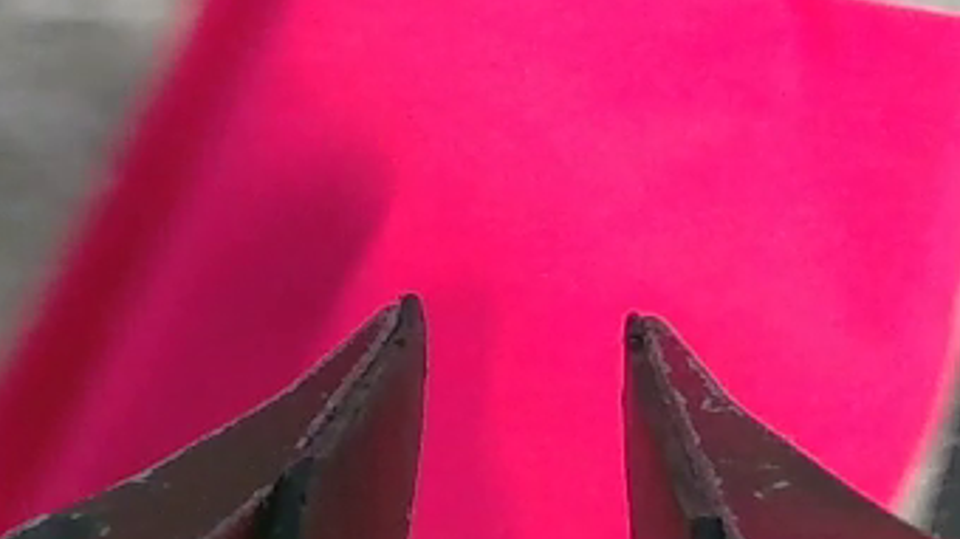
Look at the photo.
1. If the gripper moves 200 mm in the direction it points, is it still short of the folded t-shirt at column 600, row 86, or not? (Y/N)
N.
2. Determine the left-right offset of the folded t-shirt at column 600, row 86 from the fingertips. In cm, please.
1.2 cm right.
